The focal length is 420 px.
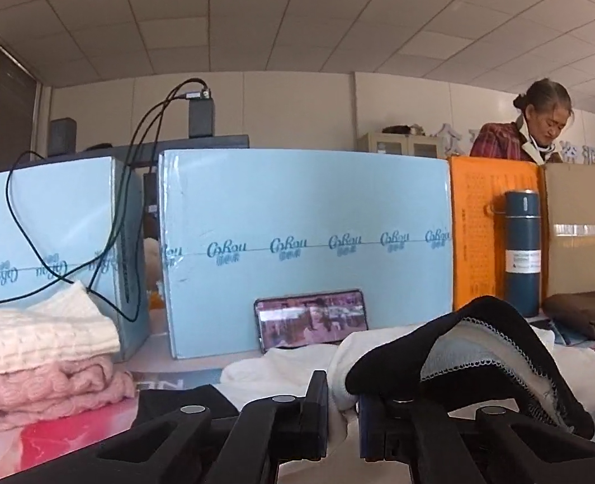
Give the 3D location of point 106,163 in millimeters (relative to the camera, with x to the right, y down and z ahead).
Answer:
(-262, -110, 524)

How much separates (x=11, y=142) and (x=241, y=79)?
8.135 feet

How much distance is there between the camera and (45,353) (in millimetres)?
320

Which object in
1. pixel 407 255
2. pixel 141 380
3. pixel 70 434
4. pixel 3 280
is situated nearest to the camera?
pixel 70 434

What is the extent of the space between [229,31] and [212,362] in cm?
352.0

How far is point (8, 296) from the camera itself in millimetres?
505

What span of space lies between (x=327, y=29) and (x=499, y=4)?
58.96 inches

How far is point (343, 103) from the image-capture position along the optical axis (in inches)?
175.93

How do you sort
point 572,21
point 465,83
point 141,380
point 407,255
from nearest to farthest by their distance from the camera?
point 141,380 → point 407,255 → point 572,21 → point 465,83

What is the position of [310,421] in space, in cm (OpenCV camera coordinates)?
(0.3, 4.4, 9.6)

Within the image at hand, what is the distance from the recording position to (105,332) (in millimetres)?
364

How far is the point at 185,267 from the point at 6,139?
3.73 m

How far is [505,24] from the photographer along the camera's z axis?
297.4 centimetres

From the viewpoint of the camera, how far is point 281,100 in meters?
4.37

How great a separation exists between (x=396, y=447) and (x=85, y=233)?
0.54 m

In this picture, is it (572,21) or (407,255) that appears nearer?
(407,255)

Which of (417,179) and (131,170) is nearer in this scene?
(131,170)

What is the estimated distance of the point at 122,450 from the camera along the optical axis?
0.08 metres

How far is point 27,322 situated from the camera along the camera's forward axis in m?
0.33

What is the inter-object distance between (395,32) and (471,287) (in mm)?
3409

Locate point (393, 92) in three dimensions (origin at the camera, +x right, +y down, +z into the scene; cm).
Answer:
(105.0, -172.8, 447.6)

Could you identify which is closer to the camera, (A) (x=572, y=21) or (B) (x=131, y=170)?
(B) (x=131, y=170)

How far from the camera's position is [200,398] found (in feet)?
1.15
